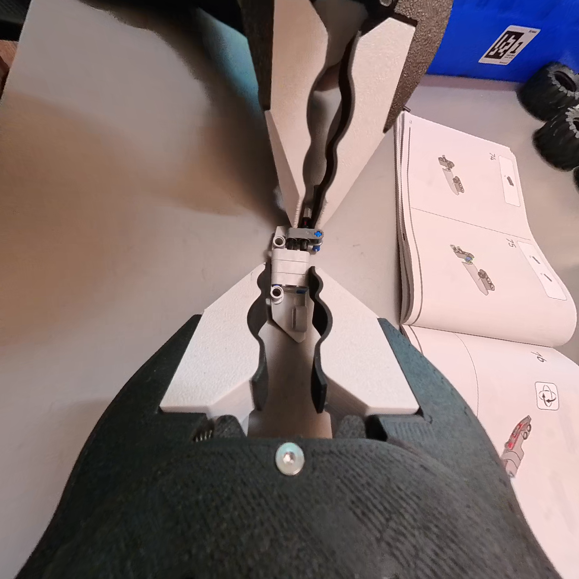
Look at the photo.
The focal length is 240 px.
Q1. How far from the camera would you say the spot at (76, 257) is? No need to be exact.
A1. 13 centimetres

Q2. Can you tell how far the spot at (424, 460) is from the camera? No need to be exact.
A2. 5 centimetres

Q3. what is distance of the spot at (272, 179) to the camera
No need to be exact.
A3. 18 centimetres

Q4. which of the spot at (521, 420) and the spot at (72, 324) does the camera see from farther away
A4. the spot at (521, 420)

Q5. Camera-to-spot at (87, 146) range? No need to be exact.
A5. 15 centimetres

